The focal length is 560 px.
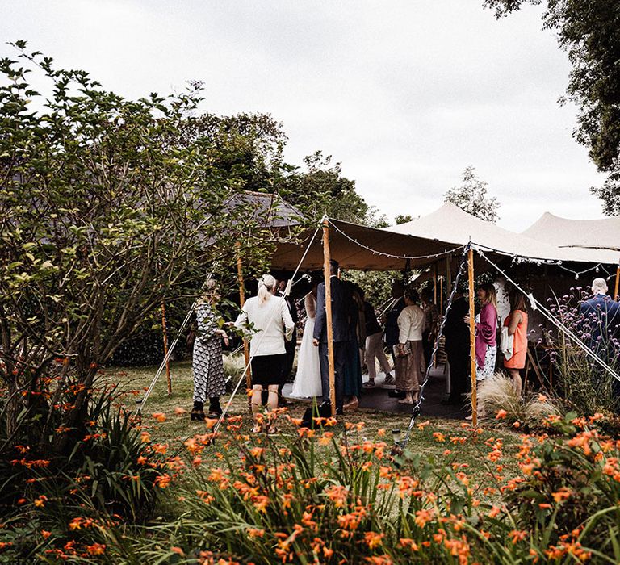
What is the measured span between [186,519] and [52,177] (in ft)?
7.19

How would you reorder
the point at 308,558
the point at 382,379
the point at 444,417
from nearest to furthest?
1. the point at 308,558
2. the point at 444,417
3. the point at 382,379

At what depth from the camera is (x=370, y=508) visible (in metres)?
2.21

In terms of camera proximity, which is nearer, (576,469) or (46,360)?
(576,469)

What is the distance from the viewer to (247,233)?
4578mm

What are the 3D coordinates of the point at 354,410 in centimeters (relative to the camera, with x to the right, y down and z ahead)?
(64, 184, 800)

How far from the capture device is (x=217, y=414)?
725cm

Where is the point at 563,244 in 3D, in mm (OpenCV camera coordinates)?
(6416, -949, 14094)

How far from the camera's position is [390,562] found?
5.33ft

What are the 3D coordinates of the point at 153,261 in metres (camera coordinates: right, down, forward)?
(-1.10, -0.14, 3.91)

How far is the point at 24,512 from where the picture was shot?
343cm

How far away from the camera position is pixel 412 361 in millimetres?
8391

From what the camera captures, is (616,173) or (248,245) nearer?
(248,245)

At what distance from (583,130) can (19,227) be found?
18905 mm

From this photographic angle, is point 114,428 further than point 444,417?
No

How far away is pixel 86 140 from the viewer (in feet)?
11.9

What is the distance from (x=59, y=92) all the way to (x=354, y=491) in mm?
2741

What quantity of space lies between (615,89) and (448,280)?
8.88 m

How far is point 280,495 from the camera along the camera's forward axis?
7.96 feet

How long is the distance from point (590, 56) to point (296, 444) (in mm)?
16800

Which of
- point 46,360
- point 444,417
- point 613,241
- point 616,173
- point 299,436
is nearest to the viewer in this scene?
point 299,436

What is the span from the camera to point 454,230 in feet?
34.4

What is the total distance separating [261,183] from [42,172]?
1537 millimetres
